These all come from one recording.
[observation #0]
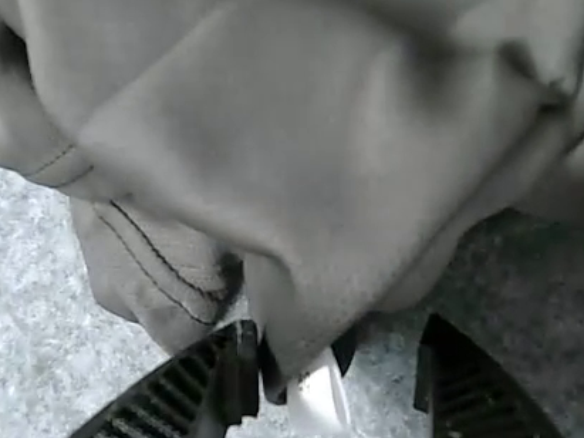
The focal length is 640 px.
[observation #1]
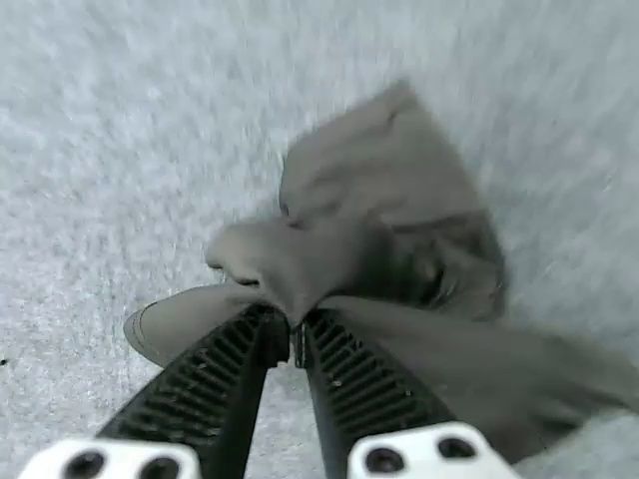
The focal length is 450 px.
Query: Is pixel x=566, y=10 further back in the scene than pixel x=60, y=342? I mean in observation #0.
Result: no
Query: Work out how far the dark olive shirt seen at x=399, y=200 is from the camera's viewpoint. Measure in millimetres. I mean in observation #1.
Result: About 250 mm from the camera.
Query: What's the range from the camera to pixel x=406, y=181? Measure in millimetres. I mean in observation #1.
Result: Around 252 mm.
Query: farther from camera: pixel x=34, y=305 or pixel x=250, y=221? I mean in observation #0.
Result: Pixel x=34, y=305, I'd say.
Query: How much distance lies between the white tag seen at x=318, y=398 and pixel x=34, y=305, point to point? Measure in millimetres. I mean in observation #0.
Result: Looks like 118 mm.
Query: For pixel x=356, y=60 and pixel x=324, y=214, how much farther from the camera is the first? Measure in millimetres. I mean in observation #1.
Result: Pixel x=356, y=60 sits 49 mm further back.
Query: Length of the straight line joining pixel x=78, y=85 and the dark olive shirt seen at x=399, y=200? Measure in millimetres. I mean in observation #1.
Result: Around 227 mm, point to point.
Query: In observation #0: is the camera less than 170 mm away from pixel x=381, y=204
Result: yes
